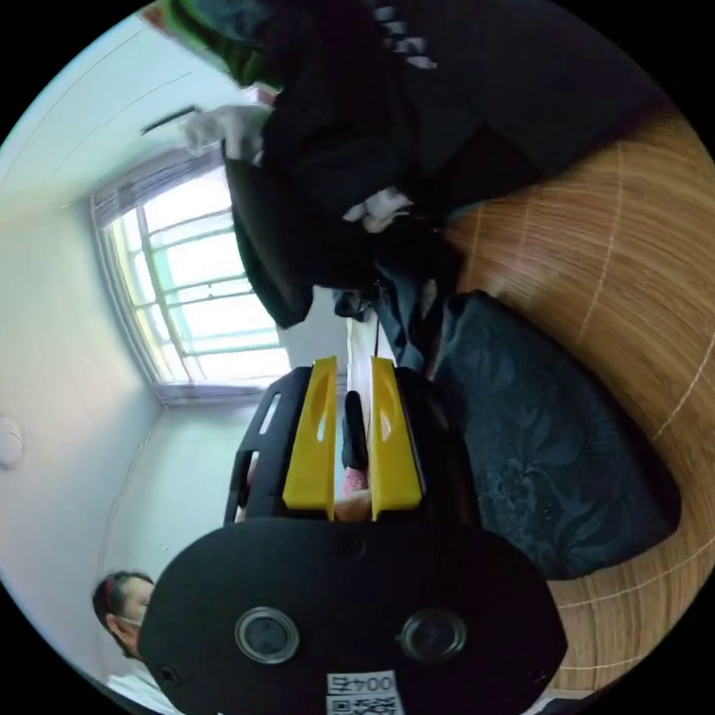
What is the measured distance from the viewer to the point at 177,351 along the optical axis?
2866 mm

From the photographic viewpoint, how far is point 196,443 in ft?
8.706

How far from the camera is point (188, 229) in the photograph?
2.030 meters

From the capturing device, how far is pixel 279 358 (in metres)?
3.235

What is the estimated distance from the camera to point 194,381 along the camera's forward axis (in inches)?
122.06

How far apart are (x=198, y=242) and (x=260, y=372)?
78.51 inches

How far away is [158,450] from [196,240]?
2.911 meters

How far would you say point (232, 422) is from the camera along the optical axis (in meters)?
3.007

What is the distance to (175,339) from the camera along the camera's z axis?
2782mm

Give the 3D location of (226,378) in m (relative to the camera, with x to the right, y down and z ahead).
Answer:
(-2.039, 0.306, 3.251)

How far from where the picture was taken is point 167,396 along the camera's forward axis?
306.7 cm

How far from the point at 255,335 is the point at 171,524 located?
2674 mm

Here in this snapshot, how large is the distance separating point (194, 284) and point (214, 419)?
6.421ft

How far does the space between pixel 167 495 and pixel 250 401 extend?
1.822 meters

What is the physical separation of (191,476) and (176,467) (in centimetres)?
31.7

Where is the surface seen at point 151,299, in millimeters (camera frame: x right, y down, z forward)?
(-2825, -854, 2385)

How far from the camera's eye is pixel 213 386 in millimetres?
3089

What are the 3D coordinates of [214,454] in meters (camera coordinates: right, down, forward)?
(-1.908, 1.263, 2.567)
